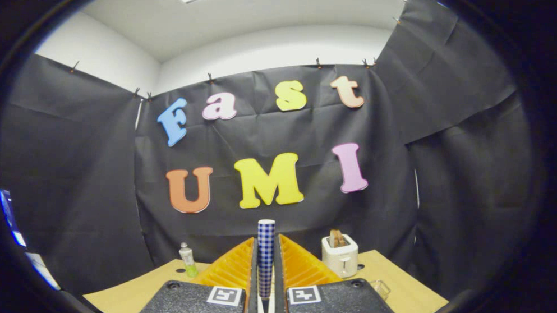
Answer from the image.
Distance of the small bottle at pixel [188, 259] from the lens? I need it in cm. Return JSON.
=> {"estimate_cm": 58.8}
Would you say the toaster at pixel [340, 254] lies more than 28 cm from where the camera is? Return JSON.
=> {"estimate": true}
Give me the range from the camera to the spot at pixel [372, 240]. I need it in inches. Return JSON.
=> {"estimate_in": 34.0}
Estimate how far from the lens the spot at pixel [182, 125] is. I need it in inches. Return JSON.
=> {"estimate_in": 41.3}
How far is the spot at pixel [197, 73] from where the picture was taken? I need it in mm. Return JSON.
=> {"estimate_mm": 1440}
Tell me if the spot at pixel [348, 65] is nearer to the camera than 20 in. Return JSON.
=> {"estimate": false}
